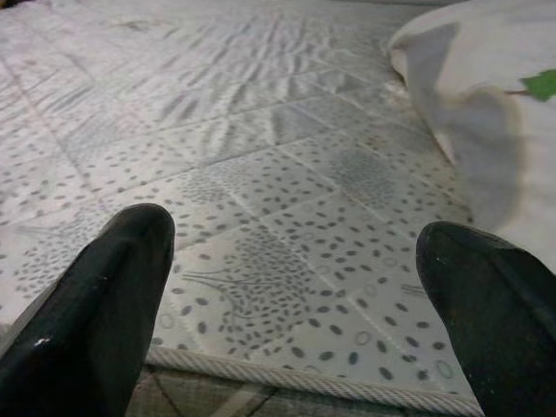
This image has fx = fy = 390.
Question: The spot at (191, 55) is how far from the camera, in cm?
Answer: about 71.7 cm

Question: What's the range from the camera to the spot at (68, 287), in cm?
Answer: about 6.3 cm

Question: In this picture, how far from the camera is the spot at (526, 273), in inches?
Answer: about 2.7 in

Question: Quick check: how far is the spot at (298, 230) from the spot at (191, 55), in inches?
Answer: about 20.6 in

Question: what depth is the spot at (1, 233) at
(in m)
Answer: about 0.305 m

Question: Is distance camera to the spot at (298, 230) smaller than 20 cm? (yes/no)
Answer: no

